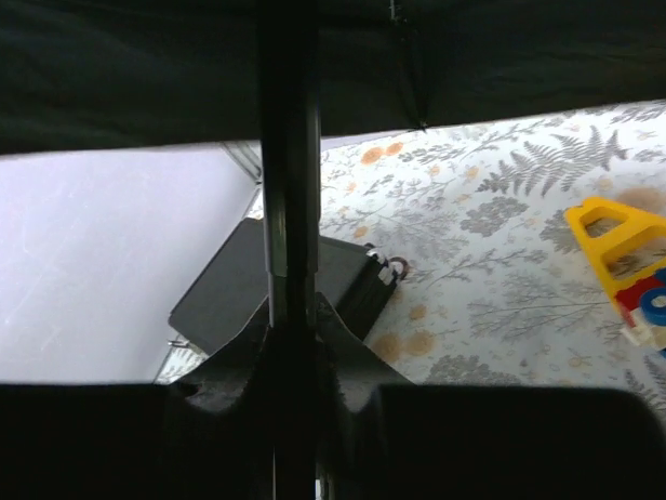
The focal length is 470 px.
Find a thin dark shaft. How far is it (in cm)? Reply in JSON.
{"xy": [288, 192], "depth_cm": 9.1}
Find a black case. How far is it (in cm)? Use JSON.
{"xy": [358, 277], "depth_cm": 51.5}
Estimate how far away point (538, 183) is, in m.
0.53
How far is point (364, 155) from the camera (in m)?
0.77
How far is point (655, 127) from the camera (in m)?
0.49
